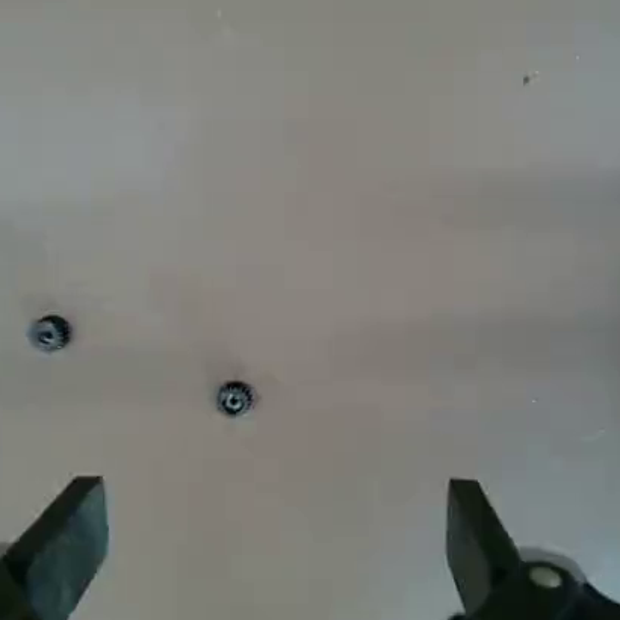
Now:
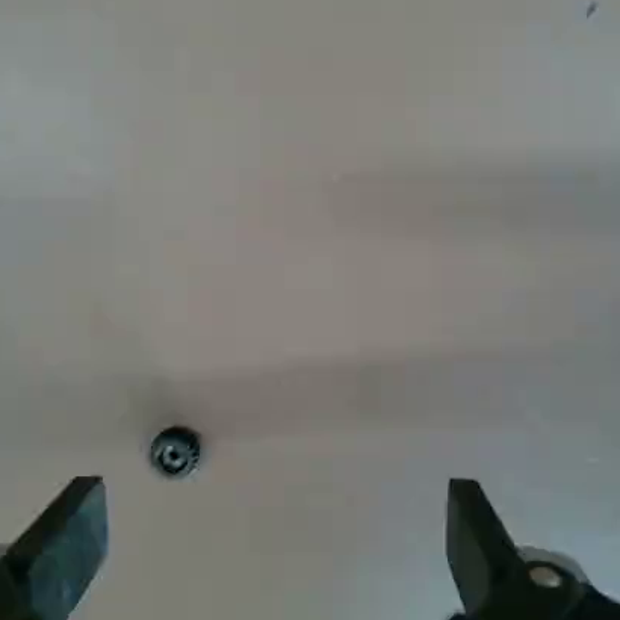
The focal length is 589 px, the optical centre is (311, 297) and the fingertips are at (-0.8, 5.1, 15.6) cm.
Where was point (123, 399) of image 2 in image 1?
[197, 361]
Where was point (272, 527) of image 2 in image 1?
[306, 457]
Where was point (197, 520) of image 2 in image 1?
[249, 452]
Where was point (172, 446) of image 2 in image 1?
[232, 394]
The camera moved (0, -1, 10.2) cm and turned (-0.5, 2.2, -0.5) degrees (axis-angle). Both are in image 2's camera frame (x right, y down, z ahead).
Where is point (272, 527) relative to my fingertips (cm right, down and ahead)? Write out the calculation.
Match in image 1: (306, 457)
Lens distortion: small
With the camera's turn undone = (306, 457) rotated by (0.5, -2.2, 0.5) degrees = (282, 452)
Disparity in y = 452 − 527 = -75 px
Pixels from centre = 452 − 297 = 155 px
Depth = (focal length × move down − pixels from centre × move ahead) ÷ disparity = (589 × (-1) − 155 × 10.2) ÷ (-75) = (-589 − 1581) ÷ (-75) = -2170 ÷ (-75) = 28.9 cm
Right of the camera = (x − centre x) × depth ÷ focal length = (272 − 311) × 28.9 ÷ 589 = -1.9 cm
Down from the camera = (y − centre y) × depth ÷ focal length = (527 − 297) × 28.9 ÷ 589 = 11.3 cm
Offset = (right, down, depth) − fingertips = (-1.9, 11.3, 28.9) − (-0.8, 5.1, 15.6) = (-1.1, 6.2, 13.3) cm
Between the fingers? no
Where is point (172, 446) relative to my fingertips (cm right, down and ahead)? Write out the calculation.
Match in image 1: (232, 394)
Lens distortion: small
With the camera's turn undone = (232, 394) rotated by (0.5, -2.2, 0.5) degrees = (208, 388)
Disparity in y = 388 − 446 = -58 px
Pixels from centre = 388 − 297 = 91 px
Depth = (focal length × move down − pixels from centre × move ahead) ÷ disparity = (589 × (-1) − 91 × 10.2) ÷ (-58) = (-589 − 928.2) ÷ (-58) = -1517.2 ÷ (-58) = 26.2 cm
Right of the camera = (x − centre x) × depth ÷ focal length = (172 − 311) × 26.2 ÷ 589 = -6.2 cm
Down from the camera = (y − centre y) × depth ÷ focal length = (446 − 297) × 26.2 ÷ 589 = 6.6 cm
Offset = (right, down, depth) − fingertips = (-6.2, 6.6, 26.2) − (-0.8, 5.1, 15.6) = (-5.4, 1.5, 10.6) cm
Between the fingers? no
